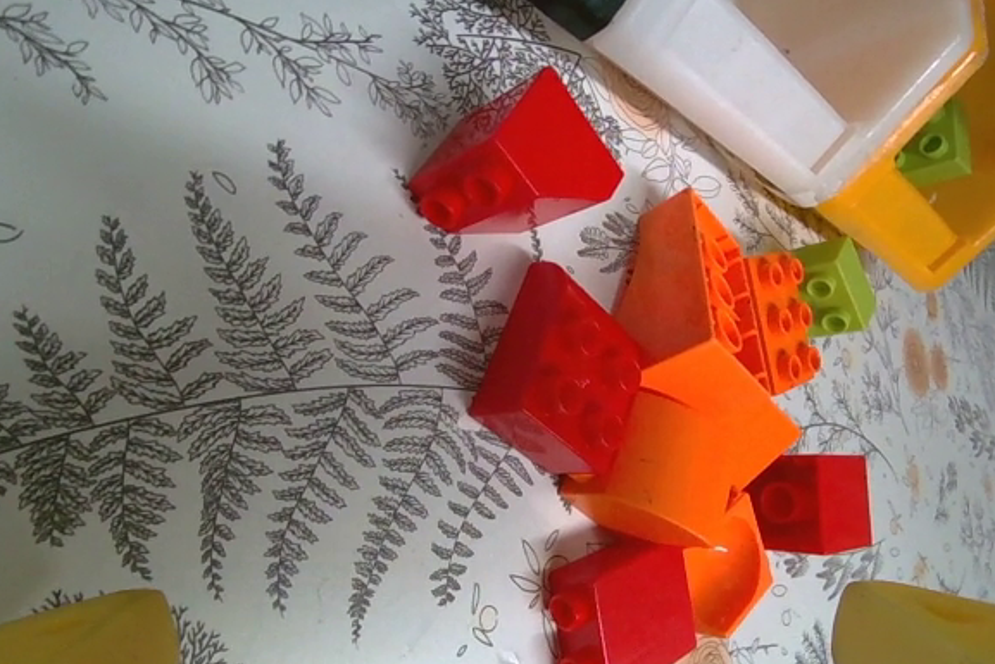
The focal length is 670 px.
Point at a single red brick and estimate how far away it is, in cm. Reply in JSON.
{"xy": [514, 157], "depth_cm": 13.8}
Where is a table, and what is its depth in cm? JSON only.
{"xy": [195, 300], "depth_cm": 12.3}
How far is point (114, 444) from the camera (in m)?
0.112
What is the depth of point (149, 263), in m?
0.119
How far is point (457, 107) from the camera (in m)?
0.172
